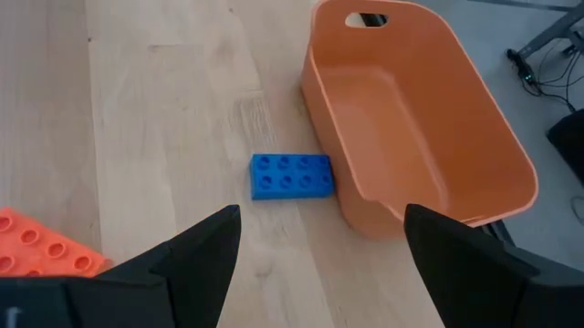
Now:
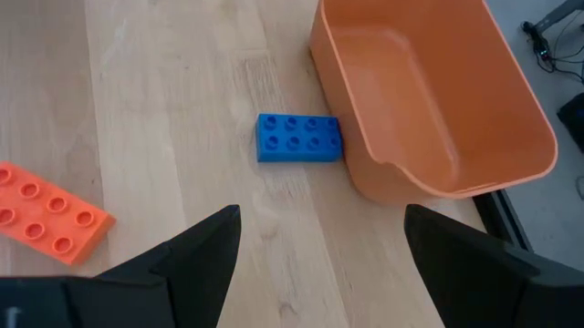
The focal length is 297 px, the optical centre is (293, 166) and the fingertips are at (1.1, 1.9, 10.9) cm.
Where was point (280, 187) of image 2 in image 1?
[274, 225]
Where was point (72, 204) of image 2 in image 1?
[70, 249]
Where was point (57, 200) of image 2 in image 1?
[55, 246]
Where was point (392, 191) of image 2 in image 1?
[382, 227]
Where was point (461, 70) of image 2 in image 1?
[444, 106]
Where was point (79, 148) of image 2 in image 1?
[79, 192]
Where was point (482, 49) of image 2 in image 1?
[462, 87]
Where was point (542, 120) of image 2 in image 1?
[520, 153]
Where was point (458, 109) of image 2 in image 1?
[444, 144]
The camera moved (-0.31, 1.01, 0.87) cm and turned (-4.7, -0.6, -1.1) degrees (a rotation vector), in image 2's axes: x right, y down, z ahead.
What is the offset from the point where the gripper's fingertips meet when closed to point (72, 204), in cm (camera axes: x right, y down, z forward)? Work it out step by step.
In image 1: (70, 249)
Lens distortion: small
Corrected for the turn = (70, 249) rotated by (4.7, 0.6, 1.1) degrees = (78, 219)
Disparity in y = 219 - 204 = 15 px
Pixels from centre = 219 - 166 = 53 px
Depth = (focal length · move down - pixels from centre · move ahead) / disparity = (297 · 1.01 - 53 · 0.87) / 15 = (299.97 - 46.11) / 15 = 253.86 / 15 = 16.9 cm
Right of the camera = (x - centre x) · depth / focal length = (72 - 293) · 16.9 / 297 = -12.6 cm
Down from the camera = (y - centre y) · depth / focal length = (204 - 166) · 16.9 / 297 = 2.2 cm
Offset = (right, down, depth) - fingertips = (-12.6, 2.2, 16.9) - (1.1, 1.9, 10.9) = (-13.7, 0.3, 6.0) cm
Between the fingers? no
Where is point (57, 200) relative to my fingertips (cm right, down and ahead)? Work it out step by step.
In image 1: (55, 246)
Lens distortion: small
Corrected for the turn = (55, 246) rotated by (4.7, 0.6, 1.1) degrees = (63, 215)
Disparity in y = 215 - 200 = 15 px
Pixels from centre = 215 - 166 = 49 px
Depth = (focal length · move down - pixels from centre · move ahead) / disparity = (297 · 1.01 - 49 · 0.87) / 15 = (299.97 - 42.63) / 15 = 257.34 / 15 = 17.2 cm
Right of the camera ≈ -13.9 cm
Down from the camera ≈ 2.0 cm
Offset = (right, down, depth) - fingertips = (-13.9, 2.0, 17.2) - (1.1, 1.9, 10.9) = (-15.0, 0.1, 6.3) cm
Between the fingers? no
